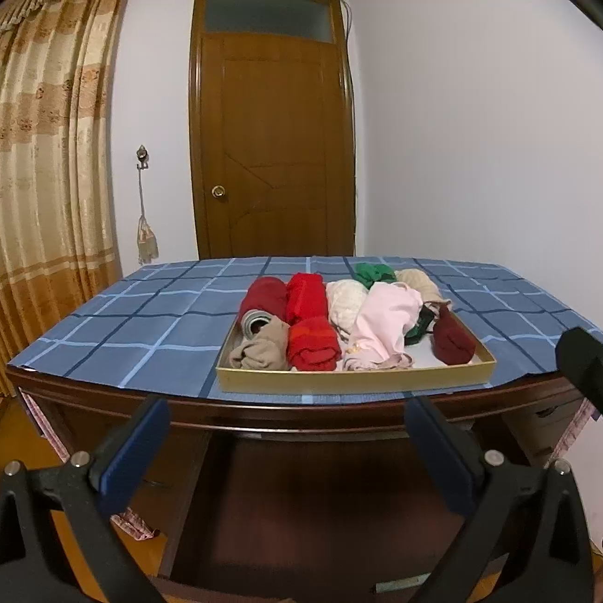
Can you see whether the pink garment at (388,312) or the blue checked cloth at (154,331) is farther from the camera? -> The blue checked cloth.
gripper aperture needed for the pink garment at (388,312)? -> 6.1 centimeters.
